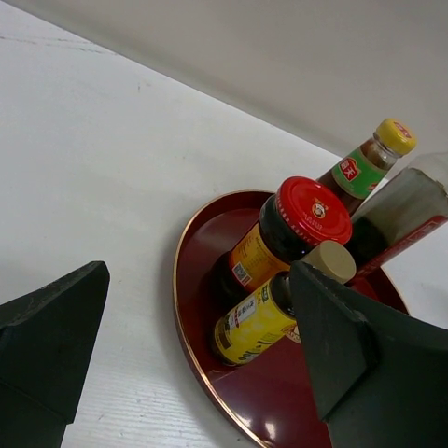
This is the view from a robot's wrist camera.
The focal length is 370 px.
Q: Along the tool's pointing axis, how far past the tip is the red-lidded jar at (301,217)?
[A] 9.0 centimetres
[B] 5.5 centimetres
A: A
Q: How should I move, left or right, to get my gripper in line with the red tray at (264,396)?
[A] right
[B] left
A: A
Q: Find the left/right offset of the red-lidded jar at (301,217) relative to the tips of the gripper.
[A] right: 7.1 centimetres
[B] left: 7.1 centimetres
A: A
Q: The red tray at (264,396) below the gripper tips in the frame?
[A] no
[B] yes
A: B
